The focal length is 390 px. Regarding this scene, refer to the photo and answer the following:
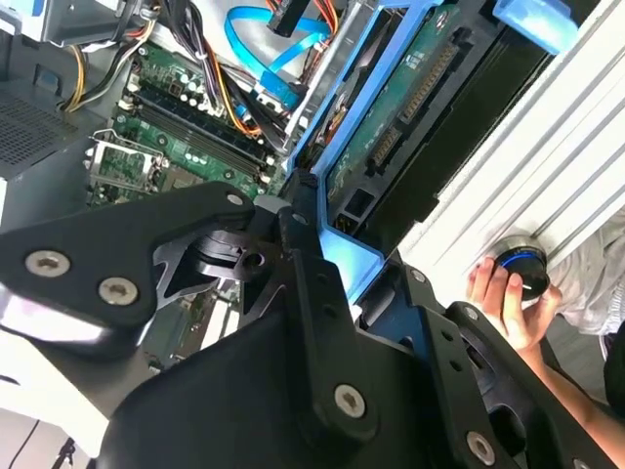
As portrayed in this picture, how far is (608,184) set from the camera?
0.43 m

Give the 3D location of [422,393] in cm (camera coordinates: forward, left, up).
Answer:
(7.9, -2.3, -3.3)

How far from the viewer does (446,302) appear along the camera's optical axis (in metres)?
0.52

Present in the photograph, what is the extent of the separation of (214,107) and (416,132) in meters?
0.28

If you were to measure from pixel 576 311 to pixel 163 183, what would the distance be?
30.78 inches

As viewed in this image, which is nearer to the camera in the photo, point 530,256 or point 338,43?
point 338,43

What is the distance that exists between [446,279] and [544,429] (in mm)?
440

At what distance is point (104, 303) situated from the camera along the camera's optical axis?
2.46 inches

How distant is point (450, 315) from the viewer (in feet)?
0.38

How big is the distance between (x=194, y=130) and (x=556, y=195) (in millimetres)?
402

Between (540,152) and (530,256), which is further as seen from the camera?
(530,256)

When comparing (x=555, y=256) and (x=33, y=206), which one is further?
(x=555, y=256)

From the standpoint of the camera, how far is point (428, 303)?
0.11 m

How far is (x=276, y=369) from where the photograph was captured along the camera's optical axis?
0.232 feet

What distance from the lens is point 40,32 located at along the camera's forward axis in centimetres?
21.7

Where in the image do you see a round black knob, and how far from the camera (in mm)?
(522, 265), 445 mm

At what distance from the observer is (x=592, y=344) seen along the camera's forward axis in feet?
5.81

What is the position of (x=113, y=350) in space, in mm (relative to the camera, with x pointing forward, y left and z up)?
(63, 32, -19)
